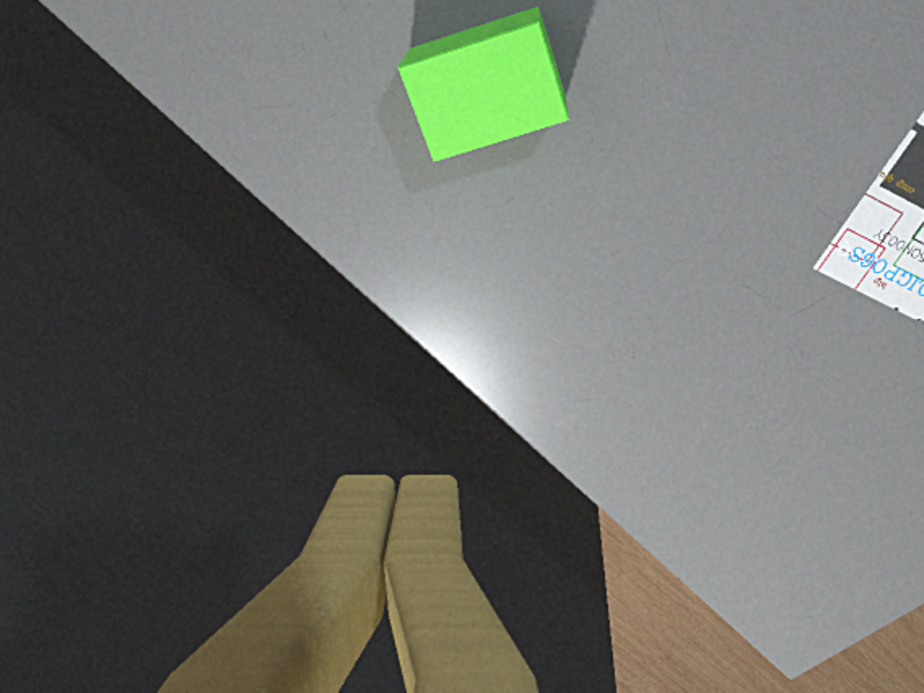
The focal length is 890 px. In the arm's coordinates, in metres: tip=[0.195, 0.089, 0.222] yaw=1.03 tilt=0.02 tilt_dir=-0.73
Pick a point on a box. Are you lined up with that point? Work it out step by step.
Box: at (485, 85)
Spot straight below the gripper: (483, 96)
Error right in the image ≈ 0.001 m
Error up in the image ≈ 0.005 m
Image right, in the arm's axes = (cos(yaw), sin(yaw)) = (cos(1.03), sin(1.03)) = (0.515, 0.857)
Image up, in the arm's axes = (-sin(yaw), cos(yaw)) = (-0.857, 0.515)
Move = error right * image right + error up * image up = 0.001 * (0.515, 0.857) + 0.005 * (-0.857, 0.515) = (-0.004, 0.003) m
Target = tip + move = (0.195, 0.089) + (-0.004, 0.003) = (0.191, 0.092) m
Length of the move = sqrt((-0.004)^2 + 0.003^2) = 0.005 m
Lined up (within 0.02 m)? 0.005 < 0.02, so yes
